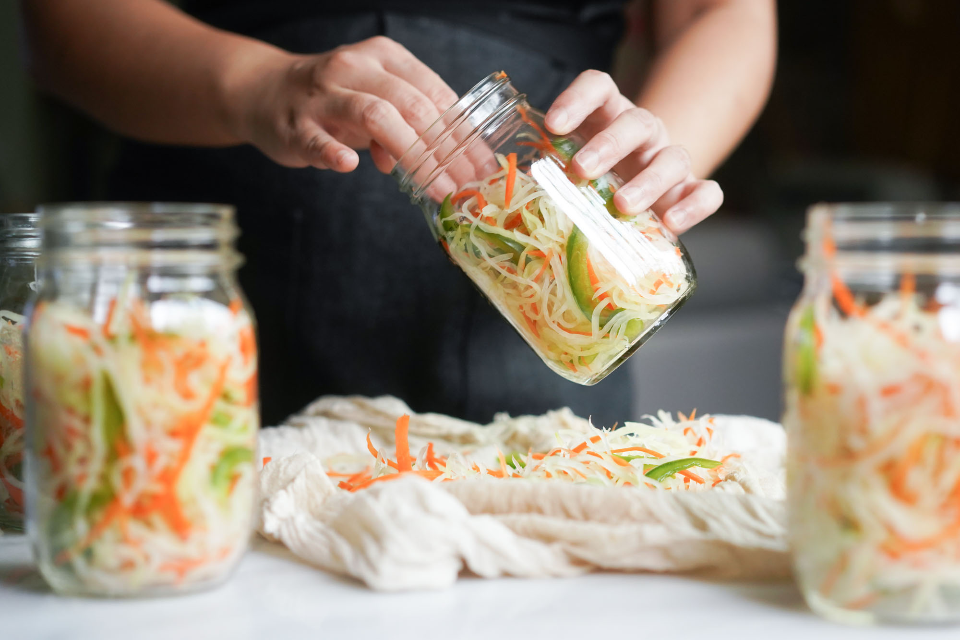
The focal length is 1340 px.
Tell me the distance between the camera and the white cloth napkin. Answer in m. 0.662 meters.
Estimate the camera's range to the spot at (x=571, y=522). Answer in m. 0.642 meters.
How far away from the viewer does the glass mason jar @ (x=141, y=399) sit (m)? 0.577 meters.
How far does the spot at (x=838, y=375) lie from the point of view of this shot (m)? 0.559 meters.
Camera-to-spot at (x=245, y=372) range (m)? 0.601 meters.
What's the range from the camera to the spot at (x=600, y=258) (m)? 0.746 meters.
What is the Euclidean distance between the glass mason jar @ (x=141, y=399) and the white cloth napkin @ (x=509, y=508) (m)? 0.191 meters.
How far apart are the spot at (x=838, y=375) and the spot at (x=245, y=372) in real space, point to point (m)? 0.258 meters.
